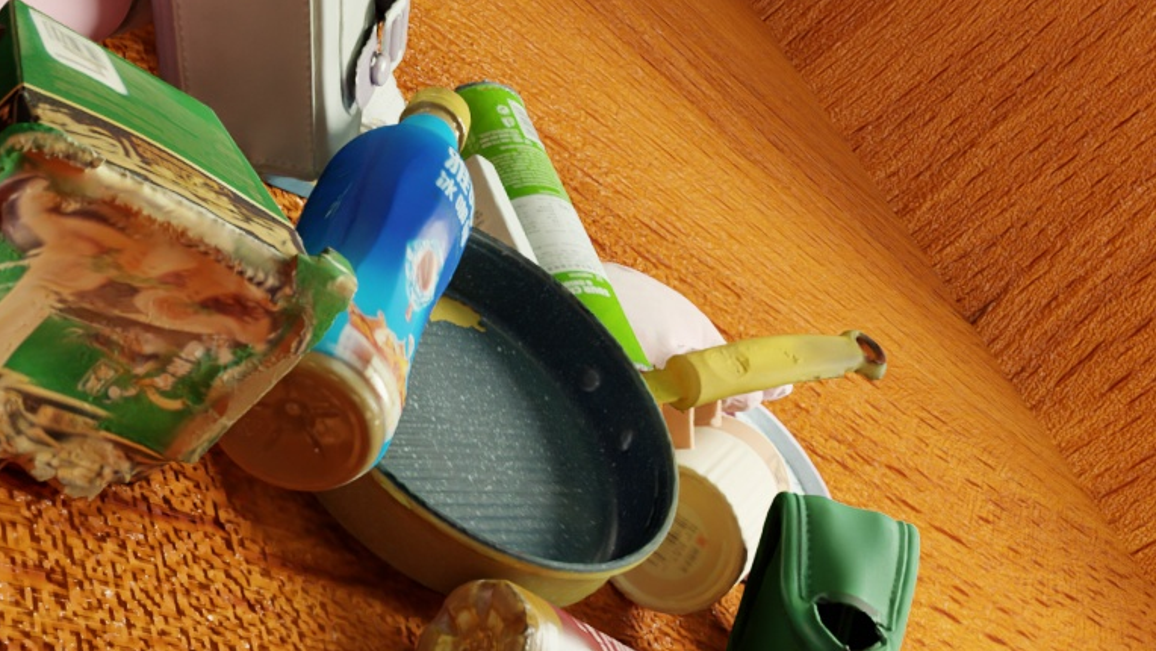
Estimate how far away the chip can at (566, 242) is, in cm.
80.0
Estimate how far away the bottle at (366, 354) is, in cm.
53.2
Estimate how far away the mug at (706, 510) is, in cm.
72.6
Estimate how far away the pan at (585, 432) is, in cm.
64.0
